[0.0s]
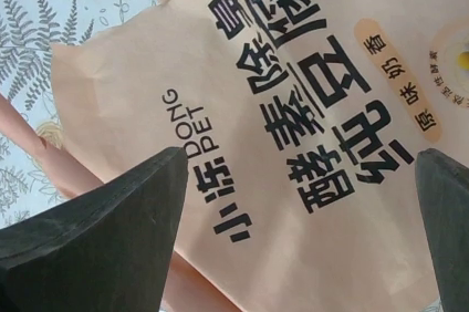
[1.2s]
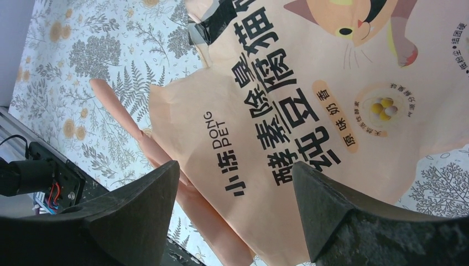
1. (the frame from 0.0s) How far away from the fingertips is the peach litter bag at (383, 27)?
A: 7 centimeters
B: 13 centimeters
A: 7 centimeters
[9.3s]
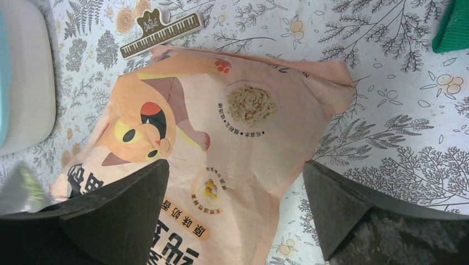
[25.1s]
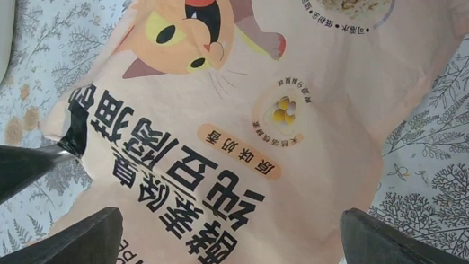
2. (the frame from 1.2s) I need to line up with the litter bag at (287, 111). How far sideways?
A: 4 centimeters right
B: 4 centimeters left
A: 4 centimeters right
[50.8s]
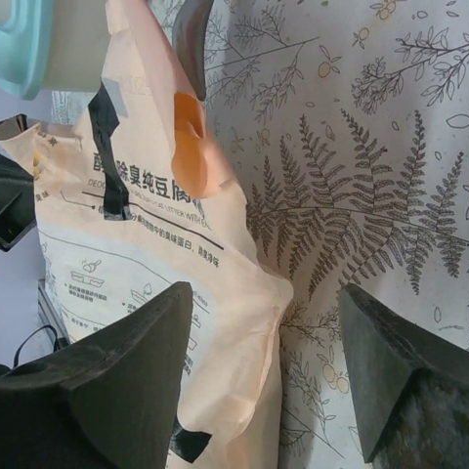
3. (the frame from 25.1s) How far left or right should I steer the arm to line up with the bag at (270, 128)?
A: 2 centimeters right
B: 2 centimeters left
A: 2 centimeters right
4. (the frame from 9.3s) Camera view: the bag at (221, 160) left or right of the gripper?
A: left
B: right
A: left
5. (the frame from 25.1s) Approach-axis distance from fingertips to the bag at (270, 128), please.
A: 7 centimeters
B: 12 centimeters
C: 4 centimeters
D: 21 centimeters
A: 7 centimeters
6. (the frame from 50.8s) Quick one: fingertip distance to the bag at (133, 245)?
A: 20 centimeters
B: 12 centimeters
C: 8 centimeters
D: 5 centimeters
B: 12 centimeters
